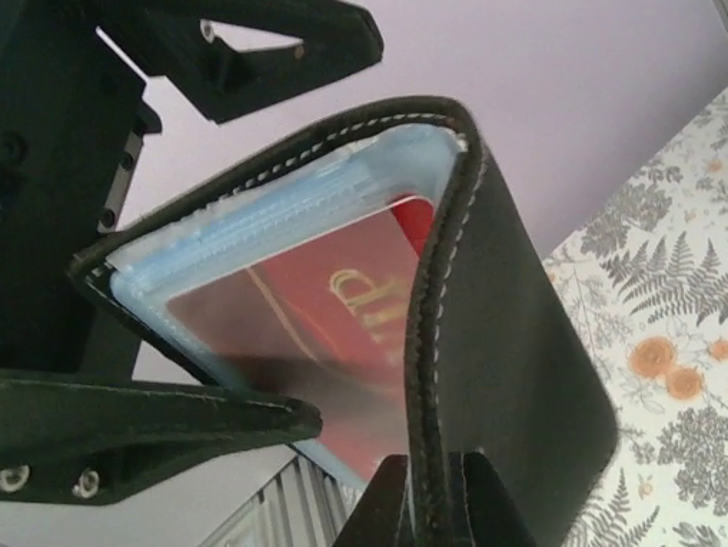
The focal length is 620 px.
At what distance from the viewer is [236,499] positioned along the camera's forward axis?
2.557 feet

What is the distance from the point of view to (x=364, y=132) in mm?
95

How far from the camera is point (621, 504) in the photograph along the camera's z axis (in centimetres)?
44.4

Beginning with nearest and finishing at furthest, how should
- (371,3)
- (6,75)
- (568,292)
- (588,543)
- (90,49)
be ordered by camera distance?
(6,75) < (90,49) < (588,543) < (371,3) < (568,292)

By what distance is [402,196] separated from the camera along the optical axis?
0.096 m

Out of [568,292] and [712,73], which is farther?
[712,73]

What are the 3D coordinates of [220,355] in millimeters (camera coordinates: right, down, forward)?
(-28, 17, 128)

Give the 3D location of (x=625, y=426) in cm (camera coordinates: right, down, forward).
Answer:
(21.4, 12.5, 48.2)

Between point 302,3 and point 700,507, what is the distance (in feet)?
1.382

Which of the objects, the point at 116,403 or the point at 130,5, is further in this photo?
the point at 130,5

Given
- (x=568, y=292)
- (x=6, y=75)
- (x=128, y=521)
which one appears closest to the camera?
(x=6, y=75)

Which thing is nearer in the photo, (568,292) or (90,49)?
(90,49)

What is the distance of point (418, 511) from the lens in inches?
2.84

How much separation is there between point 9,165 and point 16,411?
62 millimetres

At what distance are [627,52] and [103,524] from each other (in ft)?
2.635

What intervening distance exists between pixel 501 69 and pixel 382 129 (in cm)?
58.2

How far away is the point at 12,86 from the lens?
0.149m

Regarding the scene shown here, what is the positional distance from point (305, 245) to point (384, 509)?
0.049 m

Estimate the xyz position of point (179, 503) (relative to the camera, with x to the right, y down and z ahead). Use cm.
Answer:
(-21.7, 27.3, 76.0)

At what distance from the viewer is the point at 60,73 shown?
0.161m

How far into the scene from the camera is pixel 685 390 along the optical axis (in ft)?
1.521

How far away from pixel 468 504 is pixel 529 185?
2.141 feet

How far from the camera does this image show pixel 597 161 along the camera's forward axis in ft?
2.279
